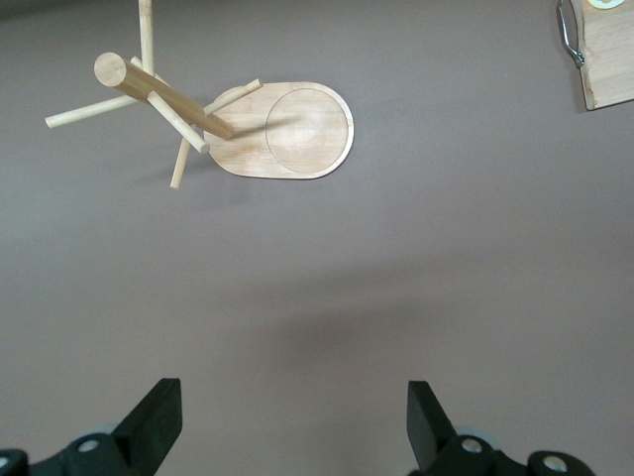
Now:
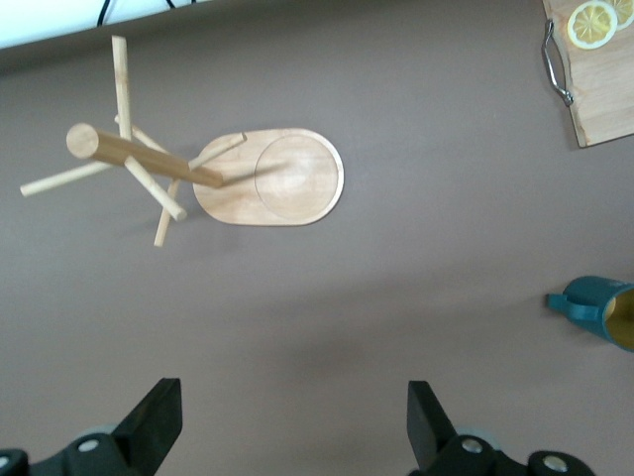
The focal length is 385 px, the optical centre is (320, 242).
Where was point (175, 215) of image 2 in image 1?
[199, 148]
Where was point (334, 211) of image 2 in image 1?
[343, 166]
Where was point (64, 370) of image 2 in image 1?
[77, 314]
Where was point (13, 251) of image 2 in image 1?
[25, 197]
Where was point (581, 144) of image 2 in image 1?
[589, 106]
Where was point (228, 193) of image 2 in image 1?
[238, 145]
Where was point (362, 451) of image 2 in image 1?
[361, 398]
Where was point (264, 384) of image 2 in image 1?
[269, 332]
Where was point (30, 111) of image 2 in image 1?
[40, 55]
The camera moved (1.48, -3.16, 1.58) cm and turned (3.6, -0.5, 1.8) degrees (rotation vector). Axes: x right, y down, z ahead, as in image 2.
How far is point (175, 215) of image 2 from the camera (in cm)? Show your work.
In image 1: (199, 148)
Lens distortion: small
With the camera's turn undone = (199, 148) rotated by (-3.6, 0.5, -1.8) degrees = (202, 177)
Parallax in y = 177 − 215 = -38 px
Pixels from centre = 177 − 242 = -65 px
Depth = (focal length × move down − pixels from centre × move ahead) ÷ parallax = (385 × (-3.16) − (-65) × 1.58) ÷ (-38) = (-1216.6 − (-102.7)) ÷ (-38) = -1113.9 ÷ (-38) = 29.3 cm
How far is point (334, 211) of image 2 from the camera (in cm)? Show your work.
In image 1: (343, 166)
Lens distortion: small
With the camera's turn undone = (343, 166) rotated by (-3.6, 0.5, -1.8) degrees = (344, 190)
Parallax in y = 190 − 211 = -21 px
Pixels from centre = 190 − 242 = -52 px
Depth = (focal length × move down − pixels from centre × move ahead) ÷ parallax = (385 × (-3.16) − (-52) × 1.58) ÷ (-21) = (-1216.6 − (-82.16)) ÷ (-21) = -1134.44 ÷ (-21) = 54.0 cm
